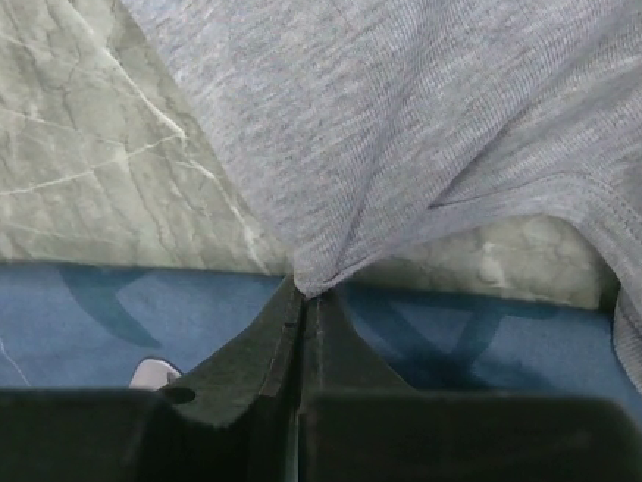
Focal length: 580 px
> Need the closer of point x=53, y=332 and point x=143, y=109 to the camera.
1: point x=53, y=332
2: point x=143, y=109
2
> How far are point x=159, y=366 and point x=18, y=212 from each other?
1: 2.7 inches
2: 1.1 inches
3: 4.3 inches
4: 1.7 inches
1
> What's the distance between point x=384, y=269 and point x=607, y=228?
1: 10.9 inches
2: 5.3 inches
3: 2.5 inches
4: 1.2 inches
3
> Compute the norm of the vector from point x=143, y=109 to point x=53, y=332.
1: 6.6 inches
2: 1.6 inches
3: 3.2 inches
3
> is point x=607, y=228 nearer to camera compared to point x=159, y=366
1: No
2: Yes
2
> i need the depth for point x=384, y=269
1: 4.7 inches
2: 15.8 inches
3: 7.1 inches
4: 10.6 inches
3
> Estimate depth: point x=473, y=52.
1: 5.3 inches
2: 9.6 inches
1
